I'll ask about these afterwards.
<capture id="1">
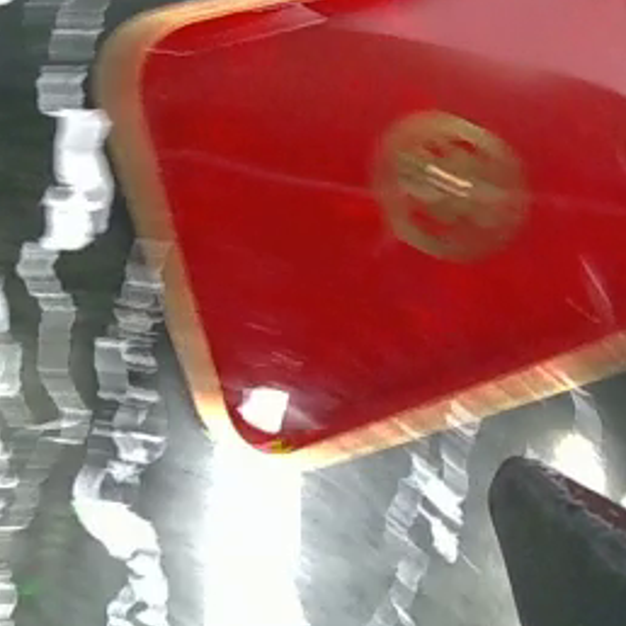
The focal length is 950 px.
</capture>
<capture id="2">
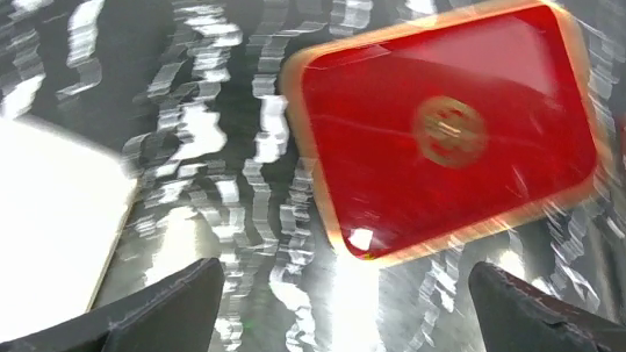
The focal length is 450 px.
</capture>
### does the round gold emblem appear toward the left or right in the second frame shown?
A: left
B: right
B

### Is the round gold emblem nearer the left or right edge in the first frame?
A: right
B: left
A

